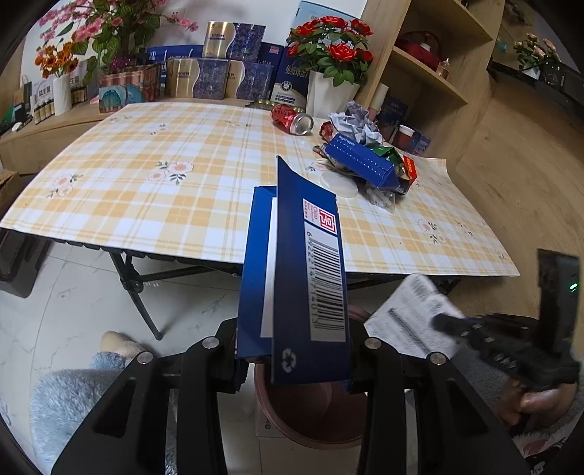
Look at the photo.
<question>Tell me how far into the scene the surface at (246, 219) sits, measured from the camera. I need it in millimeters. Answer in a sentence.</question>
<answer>The surface at (246, 219) lies at roughly 248 millimeters from the camera.</answer>
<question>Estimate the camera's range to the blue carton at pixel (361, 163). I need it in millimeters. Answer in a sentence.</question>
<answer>The estimated depth of the blue carton at pixel (361, 163) from the camera is 317 millimeters.</answer>
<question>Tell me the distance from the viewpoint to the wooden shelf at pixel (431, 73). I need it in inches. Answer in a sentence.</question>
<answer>Seen from the camera, the wooden shelf at pixel (431, 73) lies at a depth of 19.1 inches.</answer>
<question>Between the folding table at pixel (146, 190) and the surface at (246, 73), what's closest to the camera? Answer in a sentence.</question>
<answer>Comparing the folding table at pixel (146, 190) and the surface at (246, 73), the smaller distance from the camera belongs to the folding table at pixel (146, 190).</answer>
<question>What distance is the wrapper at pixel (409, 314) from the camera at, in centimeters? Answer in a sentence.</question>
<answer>The distance from the camera to the wrapper at pixel (409, 314) is 20.7 centimeters.</answer>
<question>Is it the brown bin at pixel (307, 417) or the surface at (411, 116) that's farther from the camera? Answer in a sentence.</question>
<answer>In this photo, of the brown bin at pixel (307, 417) and the surface at (411, 116), the more distant one is the surface at (411, 116).</answer>
